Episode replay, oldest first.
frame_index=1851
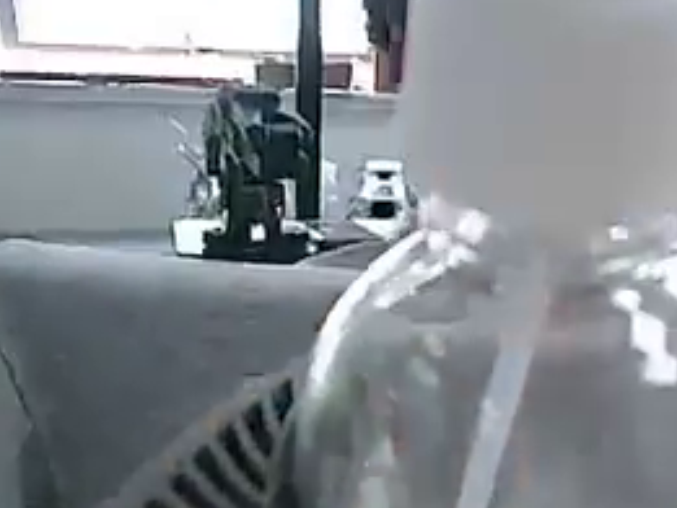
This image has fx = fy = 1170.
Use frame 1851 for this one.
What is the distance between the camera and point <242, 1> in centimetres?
about 218.3 cm

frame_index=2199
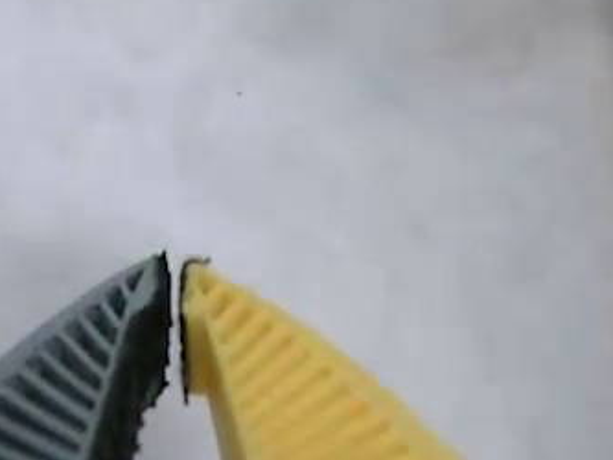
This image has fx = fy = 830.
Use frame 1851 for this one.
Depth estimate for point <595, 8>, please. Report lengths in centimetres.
about 7.8 cm

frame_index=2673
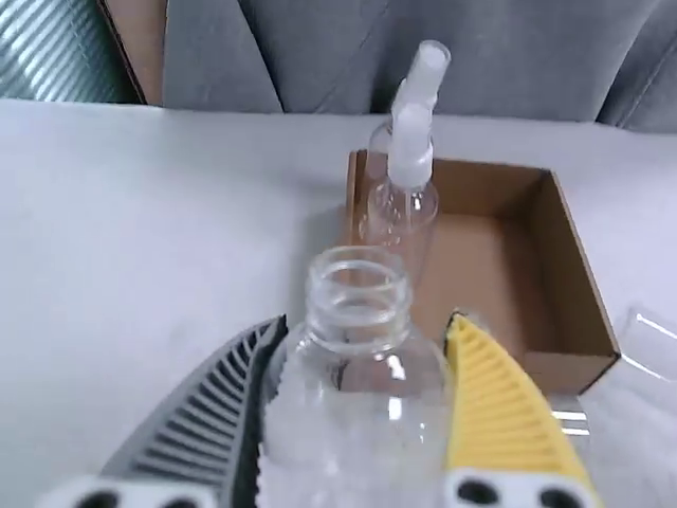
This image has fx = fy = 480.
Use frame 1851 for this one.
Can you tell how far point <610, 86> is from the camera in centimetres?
about 8.1 cm

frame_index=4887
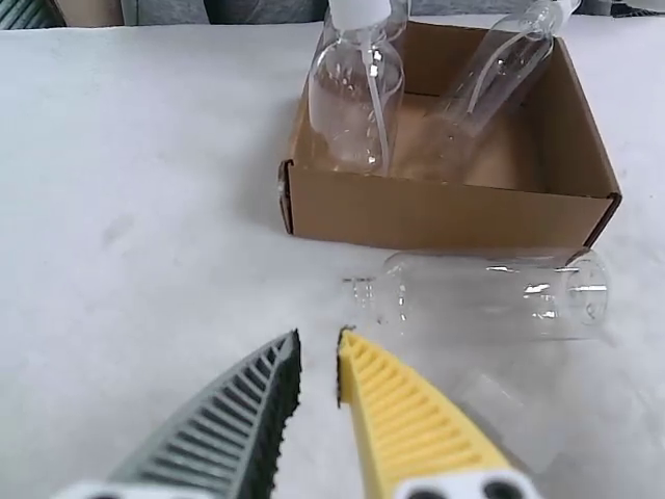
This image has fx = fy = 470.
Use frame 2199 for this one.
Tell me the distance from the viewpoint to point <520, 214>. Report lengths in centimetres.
about 15.4 cm

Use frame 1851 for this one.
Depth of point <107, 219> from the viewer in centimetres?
about 220.3 cm

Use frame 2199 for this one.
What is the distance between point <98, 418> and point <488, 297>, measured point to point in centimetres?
about 8.1 cm

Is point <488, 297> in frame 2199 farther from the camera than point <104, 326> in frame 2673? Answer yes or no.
no

